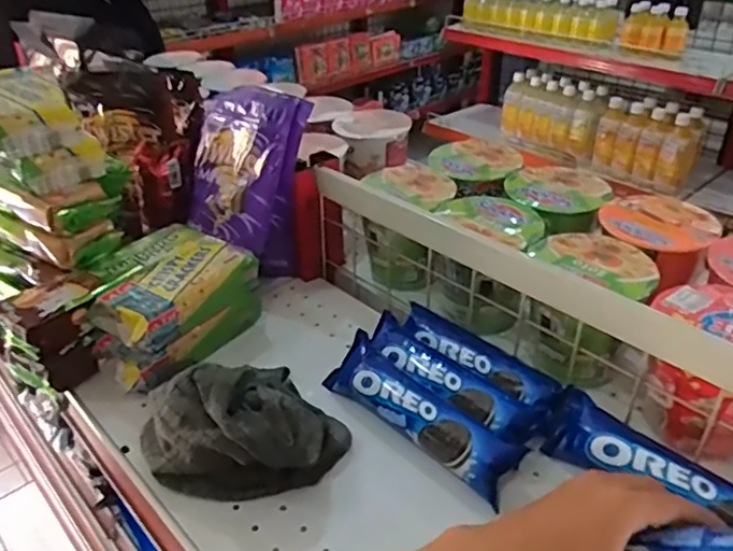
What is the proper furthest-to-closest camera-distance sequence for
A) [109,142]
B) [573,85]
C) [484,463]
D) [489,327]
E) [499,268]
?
1. [573,85]
2. [109,142]
3. [489,327]
4. [499,268]
5. [484,463]

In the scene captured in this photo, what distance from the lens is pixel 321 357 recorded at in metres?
0.63

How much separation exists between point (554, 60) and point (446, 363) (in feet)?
5.22

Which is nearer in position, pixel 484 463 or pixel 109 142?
pixel 484 463

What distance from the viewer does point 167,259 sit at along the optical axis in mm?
633

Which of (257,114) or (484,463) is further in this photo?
(257,114)

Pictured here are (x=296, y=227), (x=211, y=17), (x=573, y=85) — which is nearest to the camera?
(x=296, y=227)

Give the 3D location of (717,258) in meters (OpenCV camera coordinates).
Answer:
(0.309, -0.015, 0.558)

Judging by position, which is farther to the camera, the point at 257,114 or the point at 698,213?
the point at 257,114

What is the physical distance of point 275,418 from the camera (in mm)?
477

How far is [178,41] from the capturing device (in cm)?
224.3

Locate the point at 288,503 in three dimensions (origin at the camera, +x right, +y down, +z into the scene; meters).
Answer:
(-0.059, 0.173, 0.481)

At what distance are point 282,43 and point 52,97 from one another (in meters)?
2.10

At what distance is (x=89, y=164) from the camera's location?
2.025ft

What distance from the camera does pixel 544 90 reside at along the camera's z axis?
5.939ft

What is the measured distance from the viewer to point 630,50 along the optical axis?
1652mm

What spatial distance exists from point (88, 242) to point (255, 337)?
0.19 m

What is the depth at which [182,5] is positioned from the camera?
2452 mm

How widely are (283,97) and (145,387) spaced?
1.126 feet

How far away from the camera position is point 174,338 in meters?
0.58

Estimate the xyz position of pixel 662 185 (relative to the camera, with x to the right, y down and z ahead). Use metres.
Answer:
(0.749, -0.227, 1.601)

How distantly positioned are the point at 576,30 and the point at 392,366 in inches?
59.98

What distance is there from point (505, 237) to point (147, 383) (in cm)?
36.0
